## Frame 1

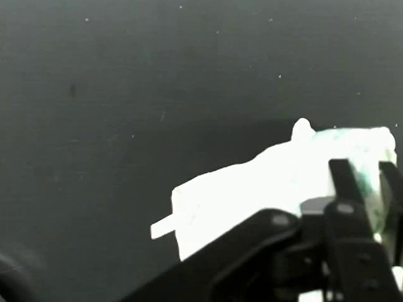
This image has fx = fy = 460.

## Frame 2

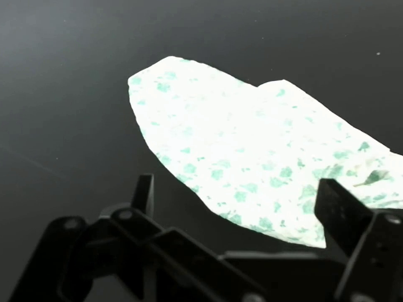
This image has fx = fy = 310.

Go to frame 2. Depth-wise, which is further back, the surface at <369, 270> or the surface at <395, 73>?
The surface at <395, 73>
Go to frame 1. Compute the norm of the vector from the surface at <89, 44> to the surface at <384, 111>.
219 millimeters
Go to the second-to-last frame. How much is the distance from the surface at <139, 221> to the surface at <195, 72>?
138 millimeters
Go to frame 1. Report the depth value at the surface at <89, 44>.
342 millimeters
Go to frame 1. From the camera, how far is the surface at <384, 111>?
326 millimeters
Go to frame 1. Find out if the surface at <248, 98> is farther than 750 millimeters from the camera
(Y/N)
N
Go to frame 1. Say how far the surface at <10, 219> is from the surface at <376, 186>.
341 millimeters
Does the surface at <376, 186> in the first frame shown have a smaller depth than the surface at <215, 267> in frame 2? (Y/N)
N
